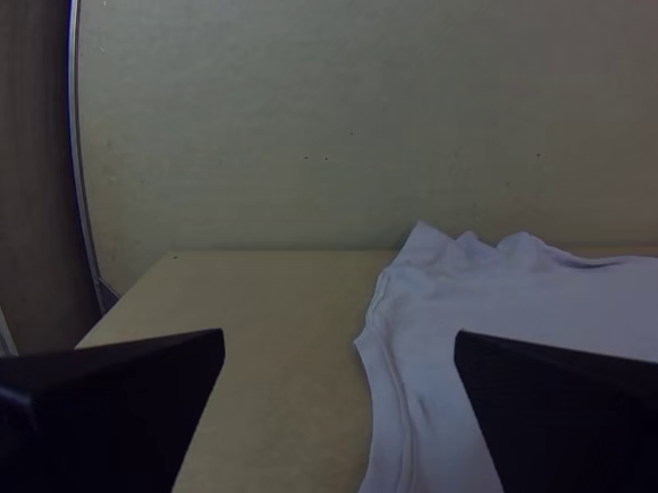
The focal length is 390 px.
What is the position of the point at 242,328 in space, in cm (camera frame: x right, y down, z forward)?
(-8.2, 7.8, 36.2)

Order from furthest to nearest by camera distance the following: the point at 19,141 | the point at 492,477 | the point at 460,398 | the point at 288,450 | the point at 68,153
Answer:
the point at 68,153, the point at 19,141, the point at 460,398, the point at 288,450, the point at 492,477

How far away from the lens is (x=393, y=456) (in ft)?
0.710

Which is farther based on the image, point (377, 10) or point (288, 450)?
point (377, 10)

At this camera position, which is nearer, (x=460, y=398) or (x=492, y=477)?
(x=492, y=477)

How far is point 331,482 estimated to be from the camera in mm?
199

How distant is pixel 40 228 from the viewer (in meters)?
0.500

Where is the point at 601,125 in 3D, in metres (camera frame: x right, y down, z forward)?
(0.452, -0.201, 0.514)

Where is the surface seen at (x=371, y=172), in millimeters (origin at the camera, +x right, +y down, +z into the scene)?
(61, -106, 556)

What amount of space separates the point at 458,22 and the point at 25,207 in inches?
27.75

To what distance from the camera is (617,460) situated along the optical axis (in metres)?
0.041

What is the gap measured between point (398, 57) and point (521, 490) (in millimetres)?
543

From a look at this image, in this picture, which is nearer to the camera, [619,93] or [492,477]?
[492,477]

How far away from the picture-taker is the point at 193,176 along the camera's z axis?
22.04 inches

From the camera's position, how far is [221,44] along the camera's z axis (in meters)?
0.495

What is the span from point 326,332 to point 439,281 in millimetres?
161

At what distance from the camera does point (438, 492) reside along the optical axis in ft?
0.620

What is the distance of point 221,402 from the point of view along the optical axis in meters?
0.263

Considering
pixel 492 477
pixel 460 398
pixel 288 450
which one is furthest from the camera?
pixel 460 398

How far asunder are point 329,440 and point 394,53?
19.18 inches

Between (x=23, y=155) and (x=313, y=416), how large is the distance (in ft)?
1.821

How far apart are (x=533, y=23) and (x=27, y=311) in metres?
0.904

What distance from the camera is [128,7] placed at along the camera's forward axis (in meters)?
0.466
